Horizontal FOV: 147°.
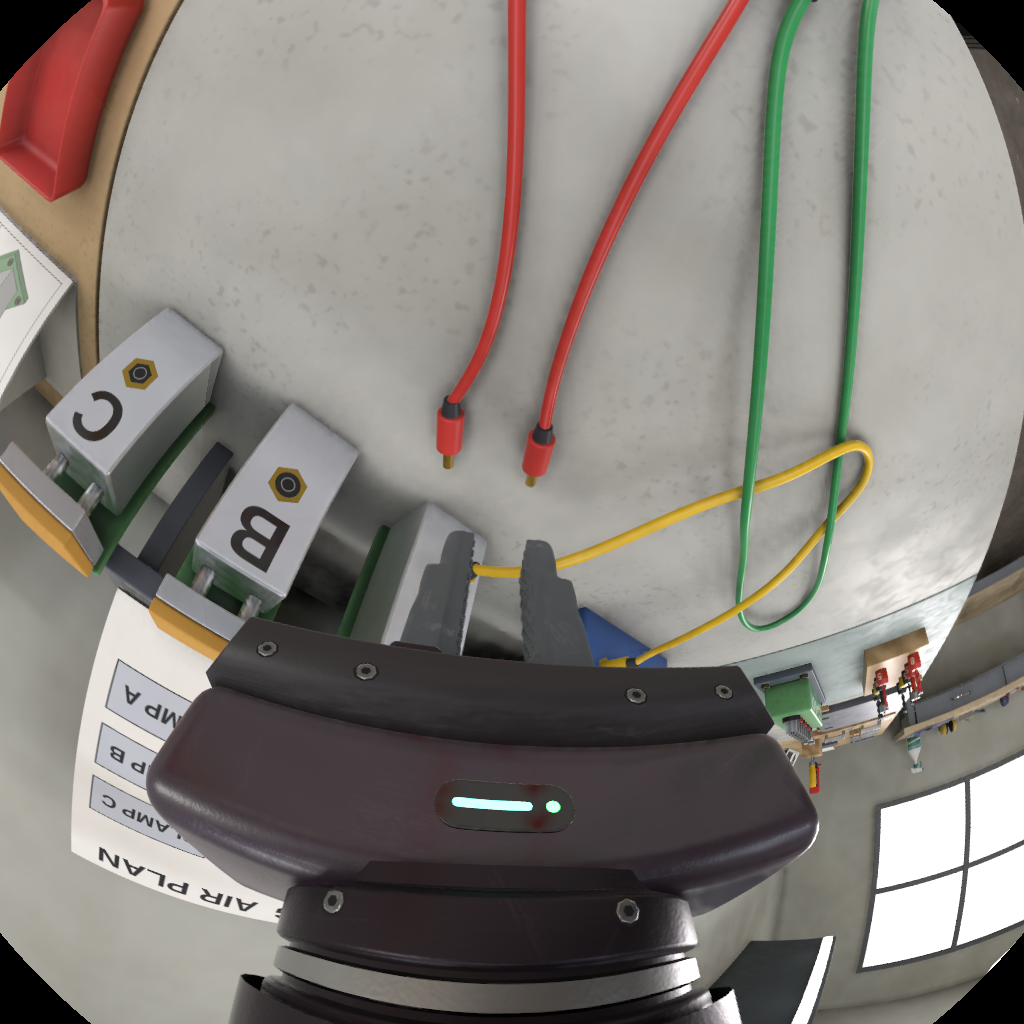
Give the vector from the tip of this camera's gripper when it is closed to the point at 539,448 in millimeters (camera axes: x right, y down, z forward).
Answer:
(19, -49, 28)

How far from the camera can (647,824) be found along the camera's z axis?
1.64 inches

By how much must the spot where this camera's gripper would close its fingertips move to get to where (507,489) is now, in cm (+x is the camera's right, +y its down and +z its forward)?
(0.3, -3.2, 7.9)

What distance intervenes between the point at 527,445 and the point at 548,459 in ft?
0.044

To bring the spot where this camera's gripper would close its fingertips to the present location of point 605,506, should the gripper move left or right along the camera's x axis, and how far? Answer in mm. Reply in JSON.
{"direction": "right", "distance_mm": 63}

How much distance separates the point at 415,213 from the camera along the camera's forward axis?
0.123m

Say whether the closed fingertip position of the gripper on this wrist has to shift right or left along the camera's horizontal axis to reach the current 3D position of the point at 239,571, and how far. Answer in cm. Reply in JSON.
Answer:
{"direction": "left", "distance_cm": 12.2}

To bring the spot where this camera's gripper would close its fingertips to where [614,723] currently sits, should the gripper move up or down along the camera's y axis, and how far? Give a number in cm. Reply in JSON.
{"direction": "down", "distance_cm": 1.8}

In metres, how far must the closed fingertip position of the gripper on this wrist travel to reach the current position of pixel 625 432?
0.092

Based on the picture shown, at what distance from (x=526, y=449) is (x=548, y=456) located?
1.2cm

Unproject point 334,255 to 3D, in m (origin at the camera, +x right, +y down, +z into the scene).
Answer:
(-0.078, -0.113, 0.138)

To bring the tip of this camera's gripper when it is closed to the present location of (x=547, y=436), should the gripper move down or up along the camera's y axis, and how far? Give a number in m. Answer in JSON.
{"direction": "up", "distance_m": 0.054}

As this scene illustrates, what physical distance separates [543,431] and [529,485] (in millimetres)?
46

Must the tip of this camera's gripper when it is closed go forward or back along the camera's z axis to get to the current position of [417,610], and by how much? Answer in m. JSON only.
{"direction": "back", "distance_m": 0.058}

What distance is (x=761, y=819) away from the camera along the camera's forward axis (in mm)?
40

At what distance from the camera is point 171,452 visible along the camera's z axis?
0.608ft

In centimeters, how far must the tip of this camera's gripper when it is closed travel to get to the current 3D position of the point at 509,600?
20.5

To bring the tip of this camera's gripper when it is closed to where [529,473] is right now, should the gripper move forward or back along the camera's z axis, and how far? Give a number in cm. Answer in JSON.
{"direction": "forward", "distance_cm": 4.6}

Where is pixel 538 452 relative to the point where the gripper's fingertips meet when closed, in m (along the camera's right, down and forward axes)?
(0.019, -0.048, 0.031)

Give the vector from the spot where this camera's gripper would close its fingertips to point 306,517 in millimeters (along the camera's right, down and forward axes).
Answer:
(-102, -16, 29)
